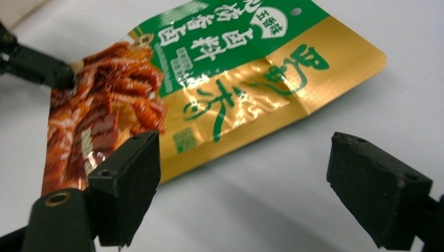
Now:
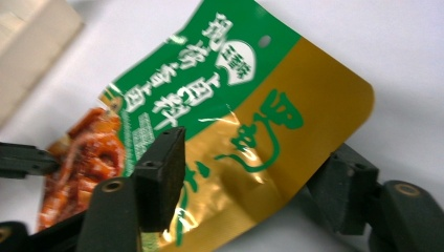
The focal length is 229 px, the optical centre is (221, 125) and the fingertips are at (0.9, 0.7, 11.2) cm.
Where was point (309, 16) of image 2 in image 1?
out of view
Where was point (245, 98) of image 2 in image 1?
[277, 48]
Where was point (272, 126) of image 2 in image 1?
[301, 67]
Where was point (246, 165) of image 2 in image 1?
[277, 90]
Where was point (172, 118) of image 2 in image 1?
[210, 54]
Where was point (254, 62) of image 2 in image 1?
[286, 25]
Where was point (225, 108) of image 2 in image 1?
[259, 53]
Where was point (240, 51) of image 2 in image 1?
[273, 16]
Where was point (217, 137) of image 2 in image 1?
[252, 71]
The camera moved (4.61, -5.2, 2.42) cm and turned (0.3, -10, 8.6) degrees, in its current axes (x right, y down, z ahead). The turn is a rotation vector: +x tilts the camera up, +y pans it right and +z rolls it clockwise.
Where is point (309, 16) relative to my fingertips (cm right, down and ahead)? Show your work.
In image 1: out of view, so can't triangulate
Estimated depth ≈ 16.1 cm
Right of the camera = (x - centre x) · depth / focal length = (309 - 221) · 16.1 / 229 = 6.2 cm
Down from the camera = (y - centre y) · depth / focal length = (16 - 125) · 16.1 / 229 = -7.7 cm
Offset = (right, down, depth) - fingertips = (6.2, -7.7, 16.1) - (0.9, 0.7, 11.2) = (5.3, -8.4, 4.9) cm
Between the fingers? no
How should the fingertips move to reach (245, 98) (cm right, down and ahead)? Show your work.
In image 1: (277, 48)
Lens distortion: small
Without the rotation = (277, 48) rotated by (-0.3, 10, -8.6) degrees = (308, 34)
Disparity in y = 34 - 98 = -64 px
Pixels from centre = 34 - 125 = -91 px
Depth = (focal length · move down - pixels from centre · move ahead) / disparity = (229 · (-5.2) - (-91) · 2.42) / (-64) = (-1190.8 - (-220.22)) / (-64) = -970.58 / (-64) = 15.2 cm
Right of the camera = (x - centre x) · depth / focal length = (245 - 221) · 15.2 / 229 = 1.6 cm
Down from the camera = (y - centre y) · depth / focal length = (98 - 125) · 15.2 / 229 = -1.8 cm
Offset = (right, down, depth) - fingertips = (1.6, -1.8, 15.2) - (0.9, 0.7, 11.2) = (0.7, -2.5, 4.0) cm
Between the fingers? no
